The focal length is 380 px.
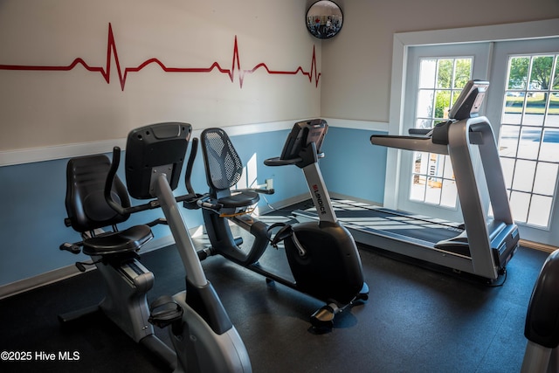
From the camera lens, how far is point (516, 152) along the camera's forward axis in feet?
12.4

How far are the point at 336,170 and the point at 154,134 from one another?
12.2ft

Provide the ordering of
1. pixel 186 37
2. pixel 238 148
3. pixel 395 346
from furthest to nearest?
pixel 238 148 → pixel 186 37 → pixel 395 346

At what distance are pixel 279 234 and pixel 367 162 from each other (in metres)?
2.47

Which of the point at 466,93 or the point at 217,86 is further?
the point at 217,86

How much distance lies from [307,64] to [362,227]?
2.31 m

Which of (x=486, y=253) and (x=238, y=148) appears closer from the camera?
(x=486, y=253)

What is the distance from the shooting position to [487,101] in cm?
382

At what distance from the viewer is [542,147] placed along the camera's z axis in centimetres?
361

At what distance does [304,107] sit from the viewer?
16.5 ft

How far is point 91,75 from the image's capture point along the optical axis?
3160mm

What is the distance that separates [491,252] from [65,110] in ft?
11.5

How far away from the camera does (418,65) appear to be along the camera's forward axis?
169 inches

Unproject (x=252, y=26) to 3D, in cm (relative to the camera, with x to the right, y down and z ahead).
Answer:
(-29, -177, 425)

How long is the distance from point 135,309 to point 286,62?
3.39 m

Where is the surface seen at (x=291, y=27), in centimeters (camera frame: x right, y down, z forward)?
(14, -193, 466)

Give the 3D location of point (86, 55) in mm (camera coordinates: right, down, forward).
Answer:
(-1566, -1060, 3109)

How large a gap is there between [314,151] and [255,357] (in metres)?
1.36

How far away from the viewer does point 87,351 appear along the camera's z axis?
2.38 metres

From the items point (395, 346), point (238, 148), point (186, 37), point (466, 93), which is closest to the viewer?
point (395, 346)

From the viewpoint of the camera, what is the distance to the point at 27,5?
109 inches

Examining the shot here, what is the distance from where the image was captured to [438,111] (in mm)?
4215

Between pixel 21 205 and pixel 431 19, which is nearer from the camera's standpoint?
pixel 21 205
